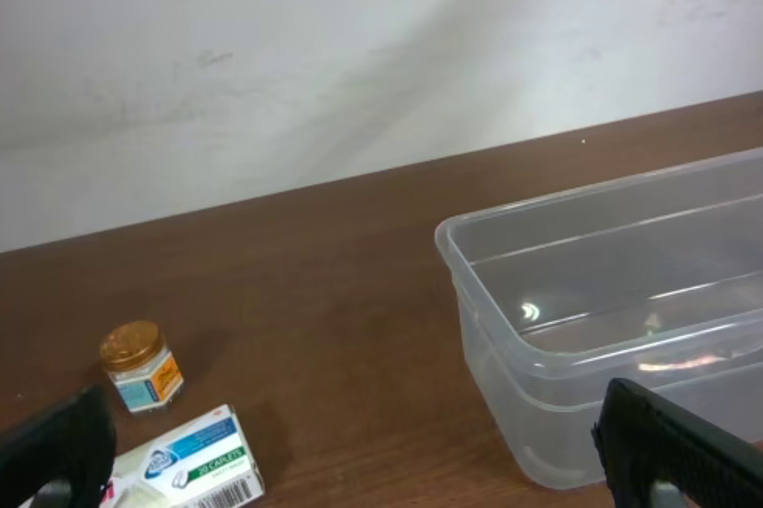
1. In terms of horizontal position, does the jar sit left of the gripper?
yes
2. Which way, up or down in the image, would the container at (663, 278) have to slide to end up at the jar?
down
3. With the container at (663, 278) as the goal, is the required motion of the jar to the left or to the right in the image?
right
